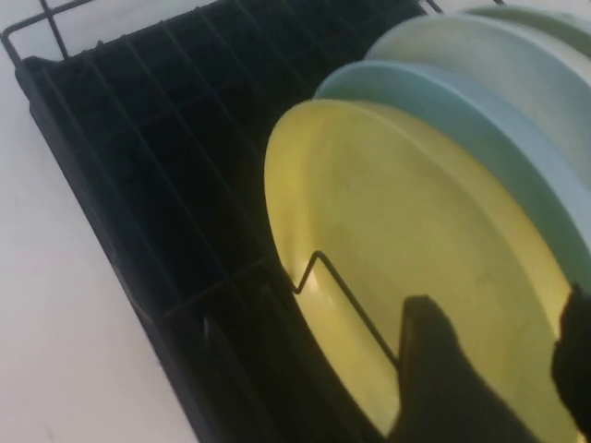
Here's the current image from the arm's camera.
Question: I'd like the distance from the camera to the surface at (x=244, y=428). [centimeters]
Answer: 30.1 centimeters

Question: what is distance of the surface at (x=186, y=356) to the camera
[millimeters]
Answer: 322 millimeters

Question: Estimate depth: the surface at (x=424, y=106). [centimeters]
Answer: 20.7 centimeters

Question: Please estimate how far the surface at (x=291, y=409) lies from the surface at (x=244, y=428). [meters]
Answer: 0.028 meters

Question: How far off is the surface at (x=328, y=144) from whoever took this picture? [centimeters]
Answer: 25.6 centimeters

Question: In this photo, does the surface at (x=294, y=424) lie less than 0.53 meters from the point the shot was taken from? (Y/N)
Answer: Y

